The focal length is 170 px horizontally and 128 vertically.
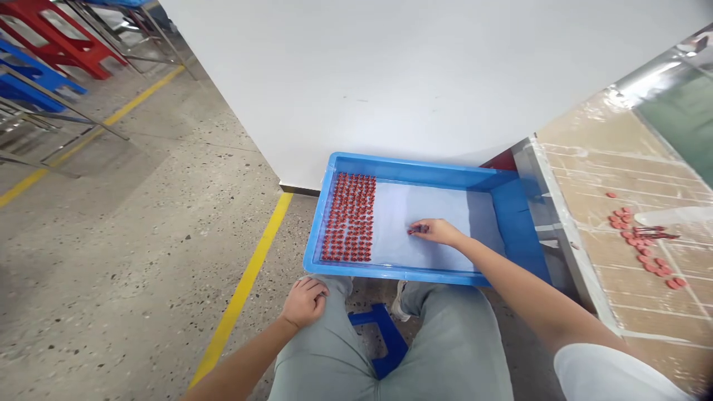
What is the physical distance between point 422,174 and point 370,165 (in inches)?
7.16

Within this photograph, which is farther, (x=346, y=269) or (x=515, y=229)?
(x=515, y=229)

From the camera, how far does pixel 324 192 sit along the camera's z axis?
451 millimetres

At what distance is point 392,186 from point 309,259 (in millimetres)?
394

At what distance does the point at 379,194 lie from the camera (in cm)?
58.2

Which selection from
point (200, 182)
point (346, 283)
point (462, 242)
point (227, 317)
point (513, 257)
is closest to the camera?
point (462, 242)

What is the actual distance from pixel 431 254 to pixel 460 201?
0.27 meters

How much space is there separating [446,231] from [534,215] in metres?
0.20

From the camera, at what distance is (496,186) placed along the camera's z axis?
60.1cm

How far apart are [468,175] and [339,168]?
42.1 cm

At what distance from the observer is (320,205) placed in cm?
43.5

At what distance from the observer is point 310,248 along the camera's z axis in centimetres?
38.9

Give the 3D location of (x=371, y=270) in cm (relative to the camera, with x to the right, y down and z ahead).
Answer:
(4.3, 19.1, 38.0)

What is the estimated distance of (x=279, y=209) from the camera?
107.5 cm

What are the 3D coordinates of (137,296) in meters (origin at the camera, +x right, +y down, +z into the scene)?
(-1.143, 0.648, 0.929)

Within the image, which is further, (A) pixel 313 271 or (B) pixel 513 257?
(B) pixel 513 257

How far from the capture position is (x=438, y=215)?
1.878ft

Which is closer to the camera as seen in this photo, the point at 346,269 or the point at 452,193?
the point at 346,269

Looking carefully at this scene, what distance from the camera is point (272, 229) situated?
103.7cm

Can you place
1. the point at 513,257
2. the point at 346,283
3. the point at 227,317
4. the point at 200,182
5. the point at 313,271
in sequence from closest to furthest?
the point at 313,271 → the point at 513,257 → the point at 346,283 → the point at 227,317 → the point at 200,182

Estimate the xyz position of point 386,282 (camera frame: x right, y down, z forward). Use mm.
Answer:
(188, 551, 936)

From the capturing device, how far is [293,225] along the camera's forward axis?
104.1 cm

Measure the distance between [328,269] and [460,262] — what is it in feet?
1.30
